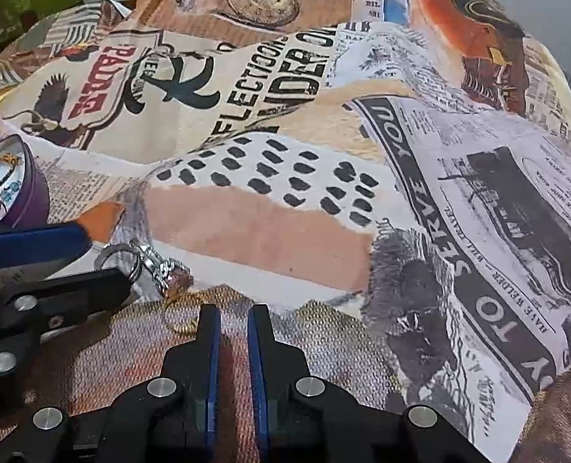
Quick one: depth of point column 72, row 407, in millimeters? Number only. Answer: 94
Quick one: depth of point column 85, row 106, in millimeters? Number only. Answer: 280
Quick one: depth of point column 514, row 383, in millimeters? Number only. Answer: 122
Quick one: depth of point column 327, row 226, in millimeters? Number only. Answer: 169
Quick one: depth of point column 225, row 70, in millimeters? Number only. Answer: 300
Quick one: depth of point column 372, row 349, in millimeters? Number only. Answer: 133
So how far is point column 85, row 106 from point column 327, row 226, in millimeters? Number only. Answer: 253
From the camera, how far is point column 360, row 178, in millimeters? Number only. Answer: 193
